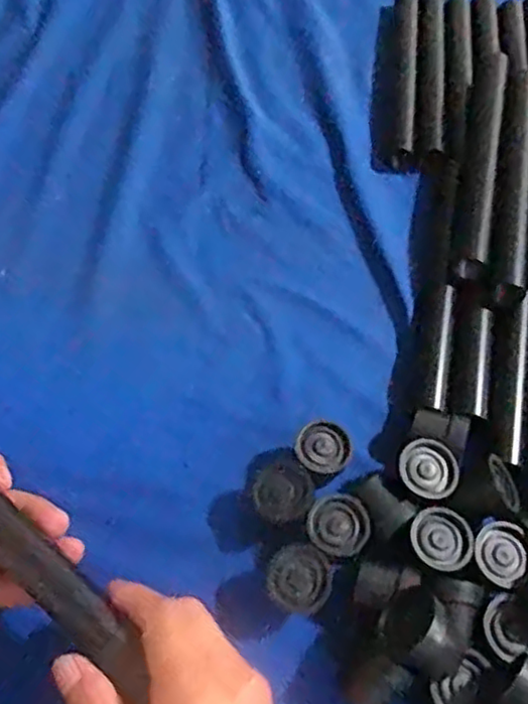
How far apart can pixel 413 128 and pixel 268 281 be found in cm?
18.7

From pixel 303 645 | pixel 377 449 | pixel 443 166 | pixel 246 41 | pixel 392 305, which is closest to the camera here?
pixel 303 645

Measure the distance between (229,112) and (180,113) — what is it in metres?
0.042

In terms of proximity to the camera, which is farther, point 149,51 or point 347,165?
point 149,51

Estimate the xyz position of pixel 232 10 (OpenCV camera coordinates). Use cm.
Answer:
(-3.0, -32.5, 61.1)

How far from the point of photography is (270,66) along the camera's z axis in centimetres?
57.6

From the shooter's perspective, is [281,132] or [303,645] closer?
[303,645]

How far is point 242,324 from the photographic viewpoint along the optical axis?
0.475m

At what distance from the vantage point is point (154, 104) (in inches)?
22.17

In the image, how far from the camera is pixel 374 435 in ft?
1.413

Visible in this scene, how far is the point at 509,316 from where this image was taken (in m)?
0.449

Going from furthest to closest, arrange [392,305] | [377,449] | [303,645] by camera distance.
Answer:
[392,305]
[377,449]
[303,645]

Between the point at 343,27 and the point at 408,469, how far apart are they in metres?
0.446

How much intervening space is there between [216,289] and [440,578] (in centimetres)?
25.2

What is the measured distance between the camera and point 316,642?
0.365 meters

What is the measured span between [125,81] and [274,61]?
0.443 ft

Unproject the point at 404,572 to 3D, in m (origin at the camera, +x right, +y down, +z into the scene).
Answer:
(0.078, 0.122, 0.365)

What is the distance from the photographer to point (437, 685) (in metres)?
0.336

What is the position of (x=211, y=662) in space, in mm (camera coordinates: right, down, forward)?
(-23, 137, 292)

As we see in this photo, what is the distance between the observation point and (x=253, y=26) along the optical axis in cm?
60.1

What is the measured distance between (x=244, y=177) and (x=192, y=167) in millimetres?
44

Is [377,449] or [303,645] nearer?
[303,645]

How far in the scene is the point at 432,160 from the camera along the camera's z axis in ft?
1.723
